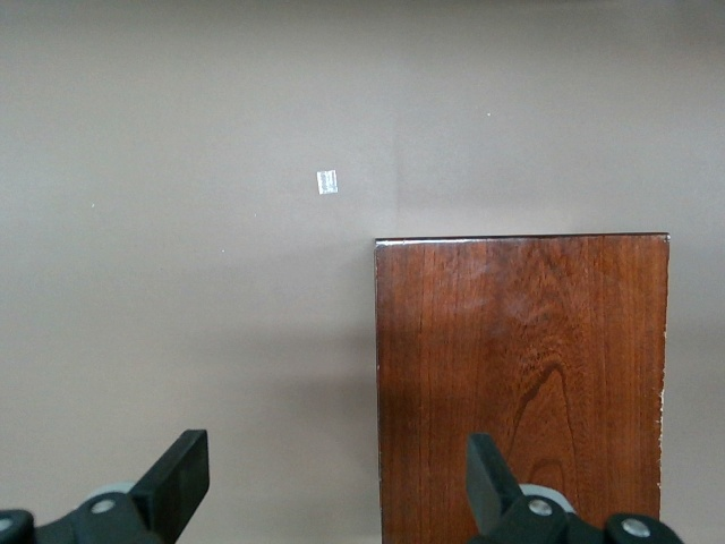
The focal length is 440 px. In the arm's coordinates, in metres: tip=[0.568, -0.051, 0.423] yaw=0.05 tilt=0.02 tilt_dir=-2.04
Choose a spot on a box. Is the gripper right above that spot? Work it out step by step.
Box: at (521, 375)
Spot straight below the gripper: (362, 288)
Error right in the image ≈ 0.145 m
Error up in the image ≈ -0.052 m
Image right, in the arm's axes = (cos(yaw), sin(yaw)) = (cos(0.05), sin(0.05)) = (0.999, 0.050)
Image up, in the arm's axes = (-sin(yaw), cos(yaw)) = (-0.050, 0.999)
Move = error right * image right + error up * image up = 0.145 * (0.999, 0.050) + (-0.052) * (-0.050, 0.999) = (0.147, -0.045) m
Goal = tip + move = (0.568, -0.051) + (0.147, -0.045) = (0.715, -0.096) m
Distance to move = sqrt(0.147^2 + (-0.045)^2) = 0.154 m
Lined up (within 0.02 m)? 0.154 >= 0.02, so no
